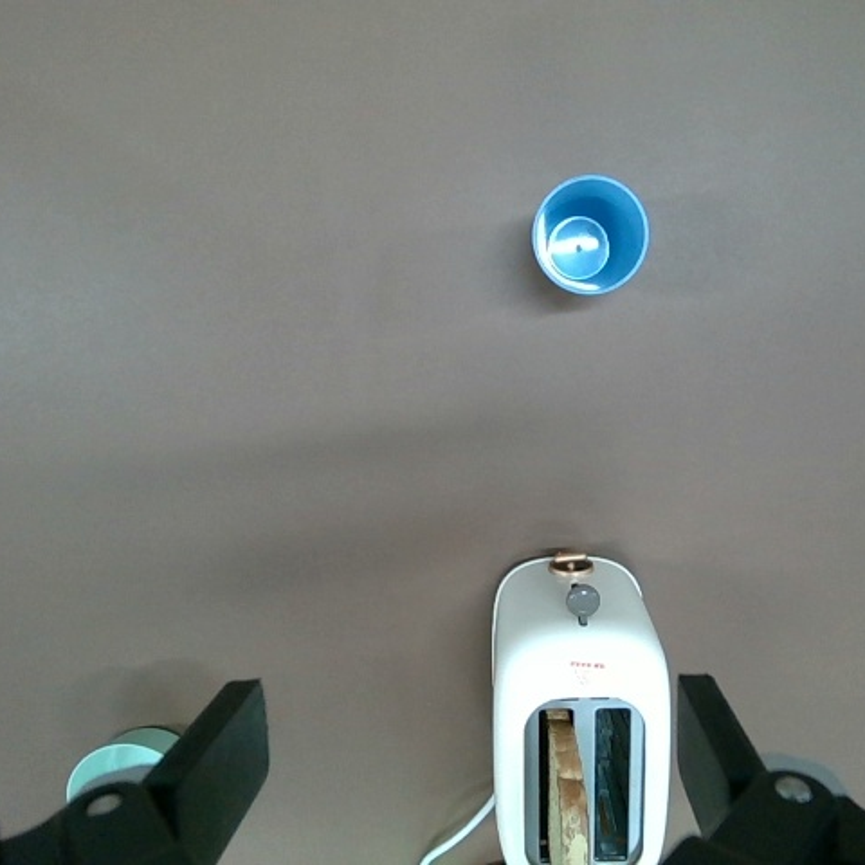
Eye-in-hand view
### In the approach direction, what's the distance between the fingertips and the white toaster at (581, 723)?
0.326 meters

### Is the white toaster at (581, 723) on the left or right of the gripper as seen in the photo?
right

